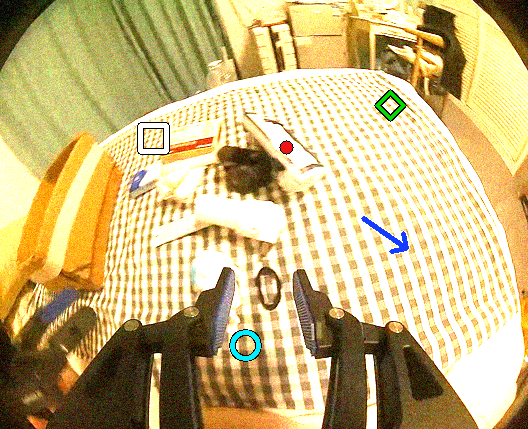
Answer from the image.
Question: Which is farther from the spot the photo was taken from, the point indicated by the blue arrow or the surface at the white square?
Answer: surface at the white square

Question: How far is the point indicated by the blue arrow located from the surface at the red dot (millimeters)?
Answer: 183

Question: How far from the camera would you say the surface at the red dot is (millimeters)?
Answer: 229

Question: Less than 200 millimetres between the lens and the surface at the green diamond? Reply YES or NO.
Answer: NO

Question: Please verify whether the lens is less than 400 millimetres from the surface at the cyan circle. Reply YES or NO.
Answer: YES

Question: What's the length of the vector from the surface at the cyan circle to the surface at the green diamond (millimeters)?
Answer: 447

